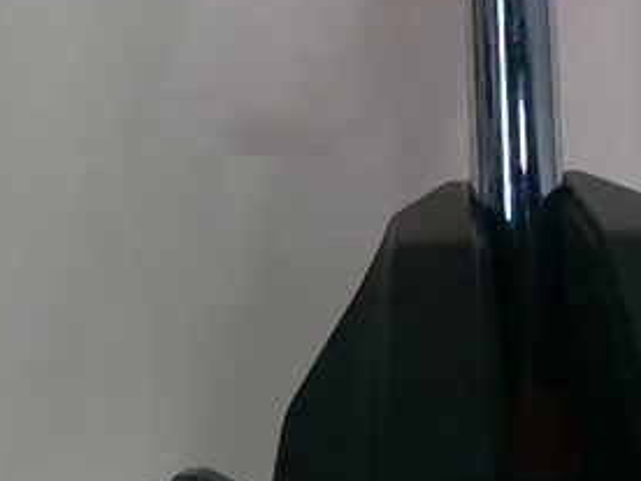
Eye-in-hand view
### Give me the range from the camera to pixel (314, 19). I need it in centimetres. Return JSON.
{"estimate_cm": 15.8}

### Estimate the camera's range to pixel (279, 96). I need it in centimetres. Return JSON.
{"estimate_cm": 15.7}

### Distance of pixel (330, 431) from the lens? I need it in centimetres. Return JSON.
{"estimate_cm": 6.6}

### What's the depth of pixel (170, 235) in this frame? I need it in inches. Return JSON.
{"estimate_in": 6.1}

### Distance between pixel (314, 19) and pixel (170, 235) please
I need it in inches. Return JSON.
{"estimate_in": 1.7}

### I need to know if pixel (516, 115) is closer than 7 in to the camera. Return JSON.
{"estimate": true}

